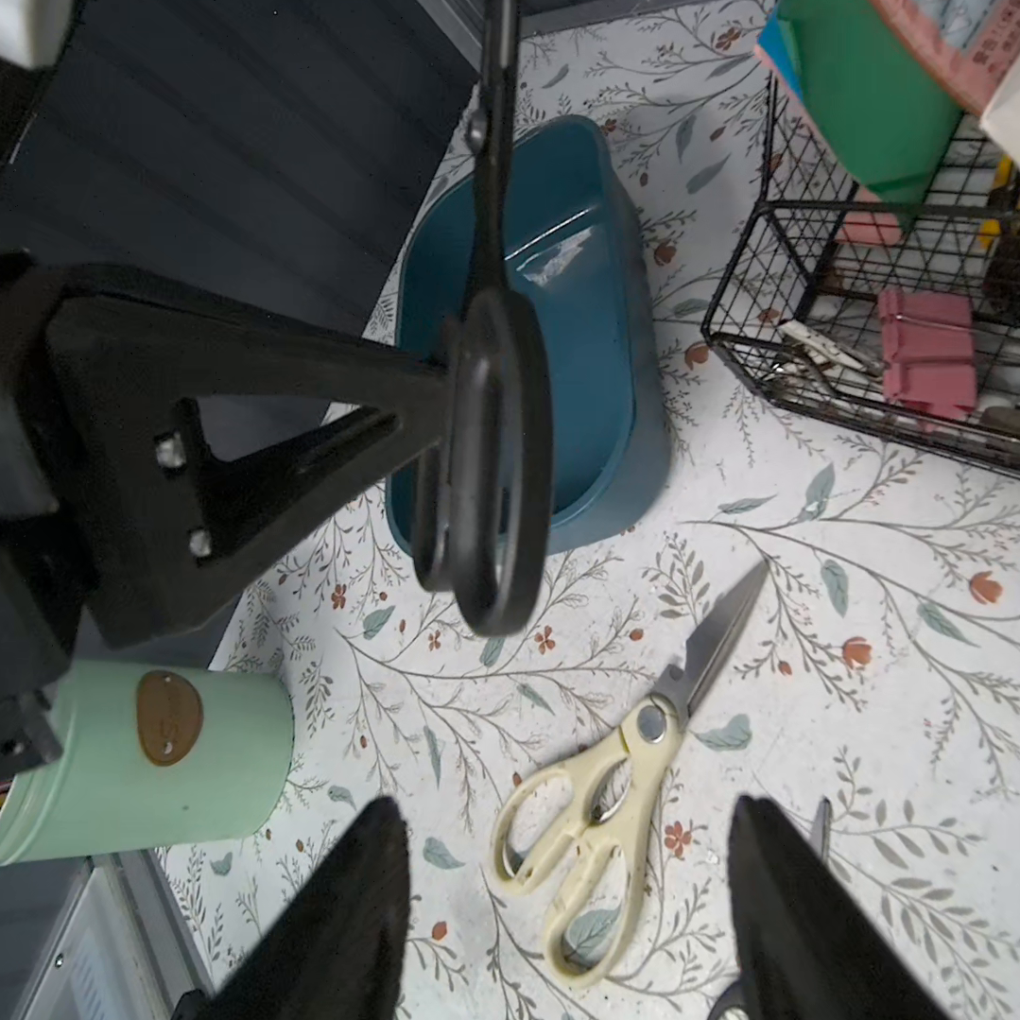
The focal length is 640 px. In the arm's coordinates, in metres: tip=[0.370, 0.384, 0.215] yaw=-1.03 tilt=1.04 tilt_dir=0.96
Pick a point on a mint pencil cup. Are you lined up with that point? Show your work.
Mint pencil cup: at (141, 748)
Spot straight below the gripper: (872, 810)
Gap right in the image ≈ -0.375 m
Gap up in the image ≈ 0.023 m
Image right, in the arm's axes = (cos(yaw), sin(yaw)) = (cos(-1.03), sin(-1.03)) = (0.515, -0.857)
Image up, in the arm's axes = (-sin(yaw), cos(yaw)) = (0.857, 0.515)
Move = gap right × image right + gap up × image up = -0.375 × (0.515, -0.857) + 0.023 × (0.857, 0.515) = (-0.173, 0.333) m
New position = tip + move = (0.370, 0.384) + (-0.173, 0.333) = (0.197, 0.717) m
Distance to move = √((-0.173)² + 0.333²) = 0.375 m
Lined up (within 0.02 m)? 0.375 ≥ 0.02, so no
